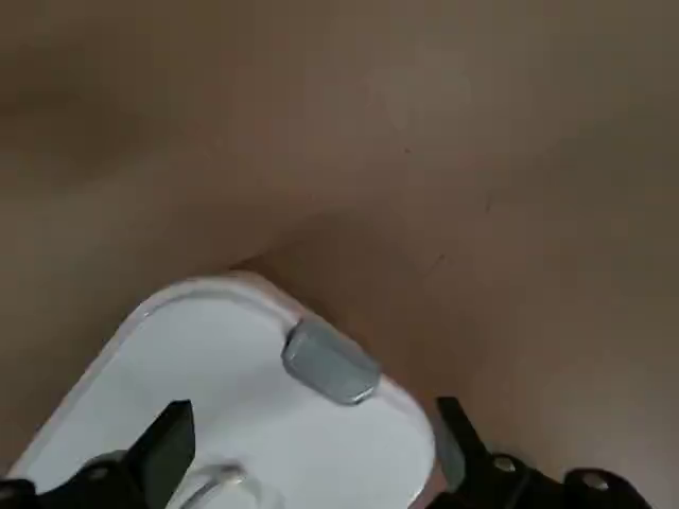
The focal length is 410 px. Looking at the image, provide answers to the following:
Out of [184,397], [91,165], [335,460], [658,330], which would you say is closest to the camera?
[184,397]

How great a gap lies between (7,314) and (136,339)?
9.19 inches

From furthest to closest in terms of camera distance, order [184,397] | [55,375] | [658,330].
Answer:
[658,330] → [55,375] → [184,397]

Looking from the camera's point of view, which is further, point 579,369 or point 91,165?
point 579,369

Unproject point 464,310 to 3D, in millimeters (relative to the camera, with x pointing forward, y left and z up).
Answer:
(426, -128, -56)

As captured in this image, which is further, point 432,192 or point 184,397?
point 432,192

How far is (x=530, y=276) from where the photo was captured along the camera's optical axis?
0.42 metres

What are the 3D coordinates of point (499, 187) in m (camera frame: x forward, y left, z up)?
(0.405, -0.156, 0.068)

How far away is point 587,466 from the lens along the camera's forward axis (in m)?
0.47

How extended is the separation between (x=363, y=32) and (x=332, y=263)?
214 mm

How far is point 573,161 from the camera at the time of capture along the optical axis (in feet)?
1.33

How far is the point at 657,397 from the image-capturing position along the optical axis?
462 mm

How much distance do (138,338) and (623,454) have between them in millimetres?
533

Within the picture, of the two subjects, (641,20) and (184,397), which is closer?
(184,397)

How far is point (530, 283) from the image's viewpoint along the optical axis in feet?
1.40

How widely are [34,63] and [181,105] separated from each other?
0.13 m

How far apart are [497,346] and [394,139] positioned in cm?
24.1

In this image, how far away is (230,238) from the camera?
0.39m

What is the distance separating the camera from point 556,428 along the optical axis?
1.509ft

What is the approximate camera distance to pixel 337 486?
0.950 ft

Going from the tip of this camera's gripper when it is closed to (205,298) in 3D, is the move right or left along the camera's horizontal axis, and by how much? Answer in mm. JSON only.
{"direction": "left", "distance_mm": 75}

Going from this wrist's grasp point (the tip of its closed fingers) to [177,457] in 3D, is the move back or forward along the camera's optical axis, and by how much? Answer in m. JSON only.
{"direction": "back", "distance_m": 0.028}

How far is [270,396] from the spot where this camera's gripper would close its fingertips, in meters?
0.12

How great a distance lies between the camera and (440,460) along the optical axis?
0.413 ft

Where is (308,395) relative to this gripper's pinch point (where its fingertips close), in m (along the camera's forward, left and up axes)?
(0.114, 0.013, -0.037)

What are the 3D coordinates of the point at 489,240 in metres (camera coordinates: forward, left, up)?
(0.414, -0.150, 0.016)

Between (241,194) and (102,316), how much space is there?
0.592ft
